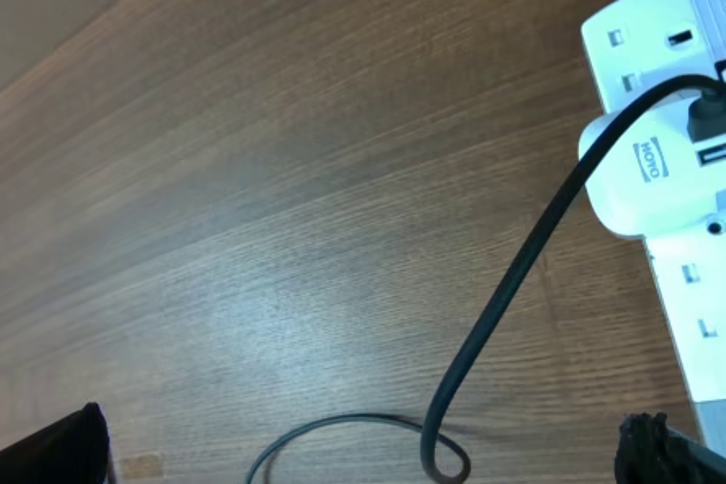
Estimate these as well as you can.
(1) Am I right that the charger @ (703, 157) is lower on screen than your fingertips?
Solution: no
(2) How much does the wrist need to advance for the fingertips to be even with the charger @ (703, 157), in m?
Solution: 0.115
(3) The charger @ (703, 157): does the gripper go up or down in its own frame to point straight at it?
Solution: up
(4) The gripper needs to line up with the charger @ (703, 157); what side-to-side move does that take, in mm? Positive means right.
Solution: 122
